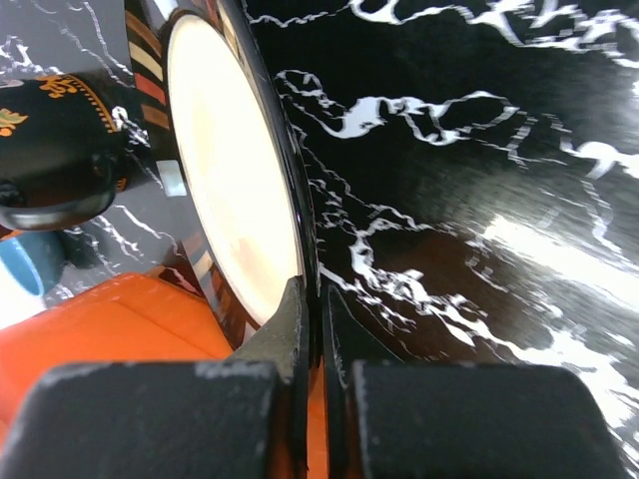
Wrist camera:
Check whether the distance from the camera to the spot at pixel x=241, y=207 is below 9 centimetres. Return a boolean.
False
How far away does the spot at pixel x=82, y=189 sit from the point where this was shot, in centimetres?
Around 28.3 centimetres.
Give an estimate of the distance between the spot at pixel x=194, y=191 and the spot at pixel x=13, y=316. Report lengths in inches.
Close to 23.1 inches.
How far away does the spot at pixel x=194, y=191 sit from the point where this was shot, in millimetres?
Close to 239 millimetres.
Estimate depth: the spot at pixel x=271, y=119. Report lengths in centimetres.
Around 10.6 centimetres.
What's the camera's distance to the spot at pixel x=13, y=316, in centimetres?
Close to 62.1 centimetres.
